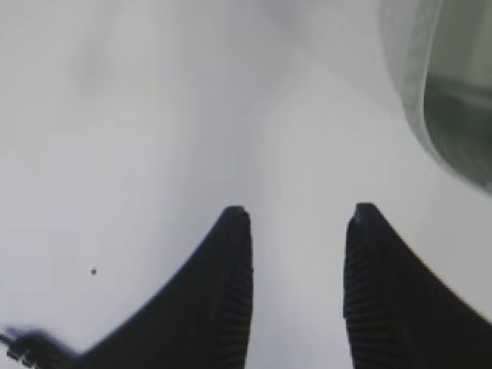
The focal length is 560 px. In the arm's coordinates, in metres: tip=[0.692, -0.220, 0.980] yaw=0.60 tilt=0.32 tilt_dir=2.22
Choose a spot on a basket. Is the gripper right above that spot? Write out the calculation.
Basket: pixel (468, 115)
Going straight down, the gripper lands at: (292, 113)
Gap right in the image ≈ 0.096 m
Gap up in the image ≈ -0.001 m
Image right, in the arm's axes = (cos(yaw), sin(yaw)) = (cos(0.60), sin(0.60)) = (0.825, 0.565)
Image up, in the arm's axes = (-sin(yaw), cos(yaw)) = (-0.565, 0.825)
Move = gap right · image right + gap up · image up = 0.096 · (0.825, 0.565) + (-0.001) · (-0.565, 0.825) = (0.080, 0.053) m
New position = tip + move = (0.692, -0.220) + (0.080, 0.053) = (0.772, -0.167) m
Distance to move = √(0.080² + 0.053²) = 0.096 m
Lined up (within 0.02 m)? 0.096 ≥ 0.02, so no
